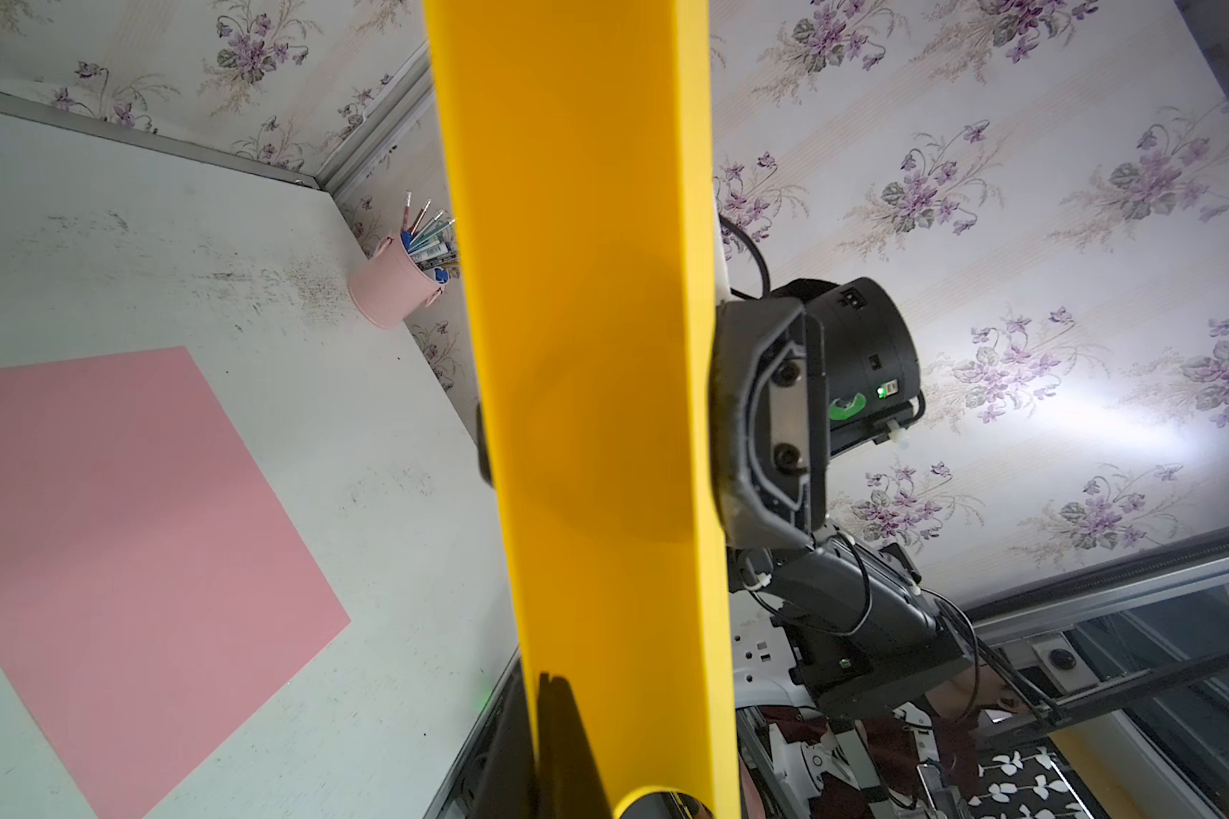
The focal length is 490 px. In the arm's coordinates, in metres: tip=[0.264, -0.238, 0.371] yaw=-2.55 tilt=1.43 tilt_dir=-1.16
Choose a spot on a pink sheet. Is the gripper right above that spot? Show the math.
Pink sheet: pixel (73, 481)
Where the gripper would land: (543, 699)
Gap right in the image ≈ -0.089 m
Gap up in the image ≈ 0.203 m
Image right, in the arm's axes = (cos(yaw), sin(yaw)) = (cos(-2.55), sin(-2.55)) = (-0.830, -0.558)
Image up, in the arm's axes = (-sin(yaw), cos(yaw)) = (0.558, -0.830)
Move = gap right × image right + gap up × image up = -0.089 × (-0.830, -0.558) + 0.203 × (0.558, -0.830) = (0.187, -0.119) m
New position = tip + move = (0.264, -0.238) + (0.187, -0.119) = (0.451, -0.357) m
Length of the move = √(0.187² + (-0.119)²) = 0.222 m
Lined up (within 0.02 m)? 0.222 ≥ 0.02, so no
